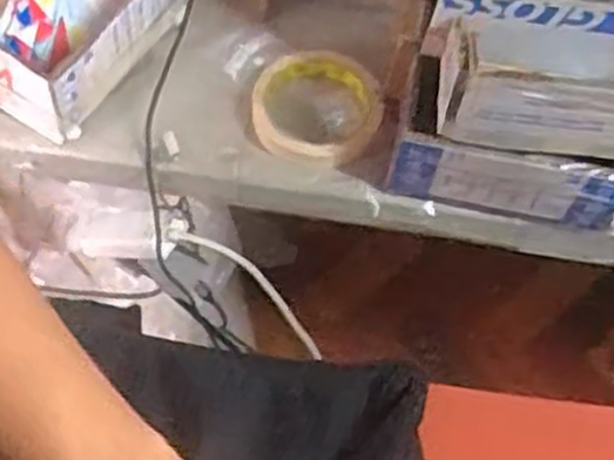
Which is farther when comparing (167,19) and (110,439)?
(167,19)

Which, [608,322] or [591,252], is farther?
[608,322]

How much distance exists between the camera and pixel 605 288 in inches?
55.24

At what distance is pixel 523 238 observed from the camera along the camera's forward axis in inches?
26.40

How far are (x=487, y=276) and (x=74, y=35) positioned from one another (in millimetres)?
929

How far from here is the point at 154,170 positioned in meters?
0.666

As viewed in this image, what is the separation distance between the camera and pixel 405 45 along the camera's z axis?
0.631 m

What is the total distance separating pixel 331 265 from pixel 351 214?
2.658 ft

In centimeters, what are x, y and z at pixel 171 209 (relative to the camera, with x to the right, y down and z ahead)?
(-11.2, -1.7, 73.8)

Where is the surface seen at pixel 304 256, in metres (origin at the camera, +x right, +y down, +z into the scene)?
(-0.004, 0.043, 1.473)

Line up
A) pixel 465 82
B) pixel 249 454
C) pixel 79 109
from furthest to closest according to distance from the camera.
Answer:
1. pixel 79 109
2. pixel 465 82
3. pixel 249 454

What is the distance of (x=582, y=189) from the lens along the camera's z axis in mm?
604

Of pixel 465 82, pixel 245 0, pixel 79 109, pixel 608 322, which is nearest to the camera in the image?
pixel 465 82

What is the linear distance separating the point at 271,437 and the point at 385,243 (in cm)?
101.2

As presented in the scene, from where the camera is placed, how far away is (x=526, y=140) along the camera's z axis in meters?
0.572

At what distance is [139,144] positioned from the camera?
2.192 ft

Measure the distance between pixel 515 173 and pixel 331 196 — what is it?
0.136 meters

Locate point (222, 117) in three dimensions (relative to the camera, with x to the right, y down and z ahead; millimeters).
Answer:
(-62, -82, 653)

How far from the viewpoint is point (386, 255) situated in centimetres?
146.2

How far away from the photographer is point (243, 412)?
1.476 feet

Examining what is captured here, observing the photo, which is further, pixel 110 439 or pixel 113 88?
pixel 113 88

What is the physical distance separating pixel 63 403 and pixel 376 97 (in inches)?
15.54

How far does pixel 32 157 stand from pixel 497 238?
1.168ft
